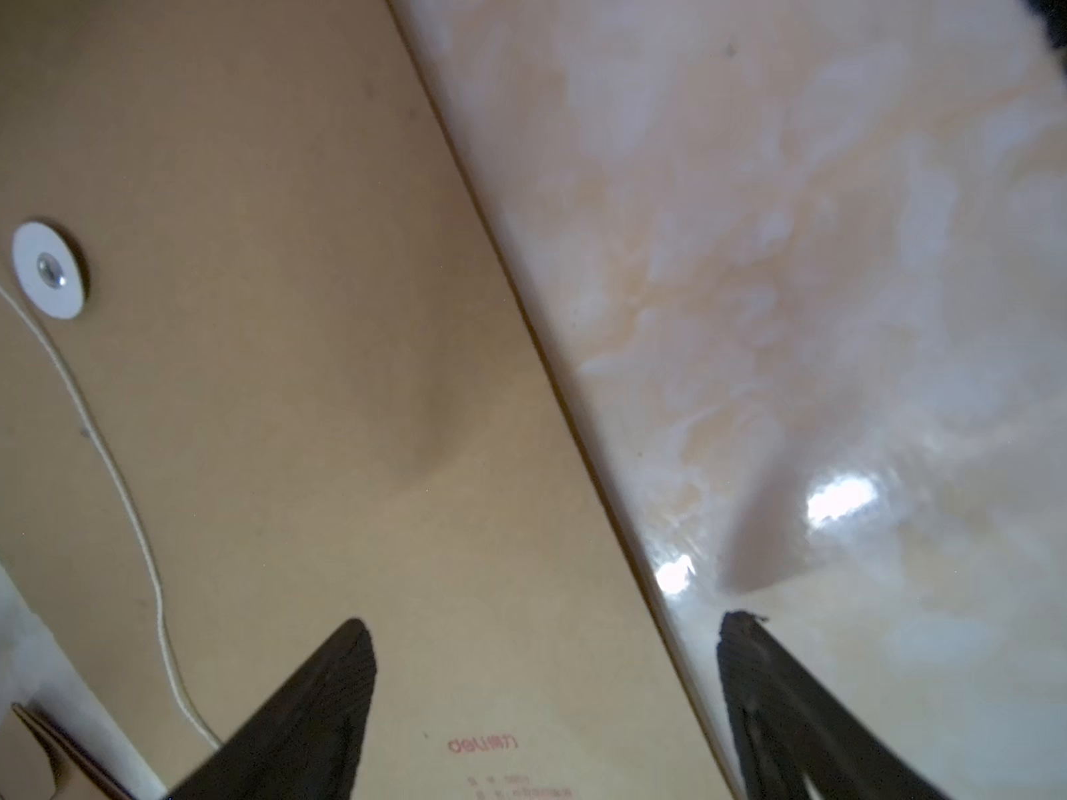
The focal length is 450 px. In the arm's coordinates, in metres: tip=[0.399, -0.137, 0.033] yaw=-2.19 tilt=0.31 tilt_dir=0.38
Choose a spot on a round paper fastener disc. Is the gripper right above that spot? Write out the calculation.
Round paper fastener disc: pixel (46, 265)
Spot straight below the gripper: (565, 584)
Error right in the image ≈ -0.147 m
Error up in the image ≈ 0.068 m
Image right, in the arm's axes = (cos(yaw), sin(yaw)) = (cos(-2.19), sin(-2.19)) = (-0.580, -0.814)
Image up, in the arm's axes = (-sin(yaw), cos(yaw)) = (0.814, -0.580)
Move = error right · image right + error up · image up = -0.147 · (-0.580, -0.814) + 0.068 · (0.814, -0.580) = (0.141, 0.080) m
New position = tip + move = (0.399, -0.137) + (0.141, 0.080) = (0.540, -0.057) m
Length of the move = √(0.141² + 0.080²) = 0.162 m
Lined up (within 0.02 m)? 0.162 ≥ 0.02, so no
